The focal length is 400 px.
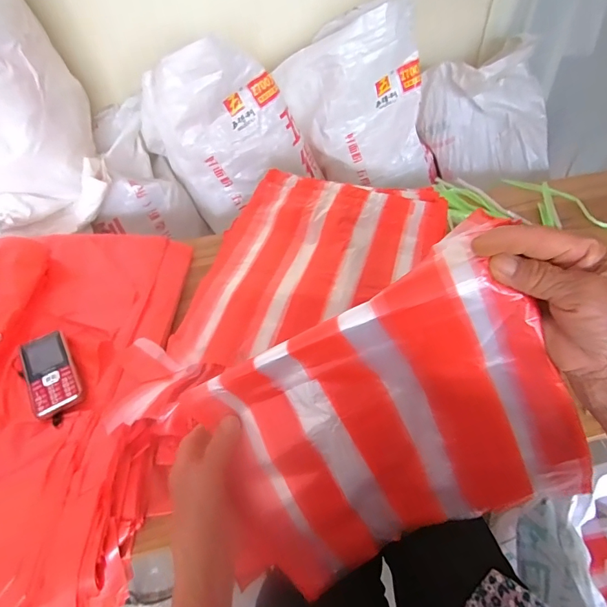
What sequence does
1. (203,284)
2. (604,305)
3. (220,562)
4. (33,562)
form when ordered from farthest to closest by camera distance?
(203,284), (33,562), (220,562), (604,305)

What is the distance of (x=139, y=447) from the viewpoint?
1.530 feet

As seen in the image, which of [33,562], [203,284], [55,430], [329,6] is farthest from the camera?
[329,6]

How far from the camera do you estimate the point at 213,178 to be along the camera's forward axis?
2.720 feet

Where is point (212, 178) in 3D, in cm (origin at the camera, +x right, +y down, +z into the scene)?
(-18.8, -26.0, 82.6)

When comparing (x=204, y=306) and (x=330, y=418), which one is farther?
(x=204, y=306)

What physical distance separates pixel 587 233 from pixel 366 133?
1.656 ft

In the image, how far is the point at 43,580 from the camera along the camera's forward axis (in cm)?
38.5

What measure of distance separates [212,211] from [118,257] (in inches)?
10.82

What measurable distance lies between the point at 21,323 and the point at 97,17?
0.698 m

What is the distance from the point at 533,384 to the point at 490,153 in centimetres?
81.8

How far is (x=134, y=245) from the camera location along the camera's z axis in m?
0.673

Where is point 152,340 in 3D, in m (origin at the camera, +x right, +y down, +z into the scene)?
(-0.203, 0.050, 0.545)

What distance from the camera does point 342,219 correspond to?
0.587 meters

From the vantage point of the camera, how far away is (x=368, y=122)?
0.915 m

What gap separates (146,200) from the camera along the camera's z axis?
2.675 feet

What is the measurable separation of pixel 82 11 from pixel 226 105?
405mm

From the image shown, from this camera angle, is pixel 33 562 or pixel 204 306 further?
pixel 204 306

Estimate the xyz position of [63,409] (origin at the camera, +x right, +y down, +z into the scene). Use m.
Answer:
(-0.289, 0.127, 0.489)

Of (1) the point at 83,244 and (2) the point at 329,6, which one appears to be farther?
(2) the point at 329,6

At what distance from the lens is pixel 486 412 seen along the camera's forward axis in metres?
0.322

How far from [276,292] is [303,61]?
23.02 inches

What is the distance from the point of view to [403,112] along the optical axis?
0.868 metres
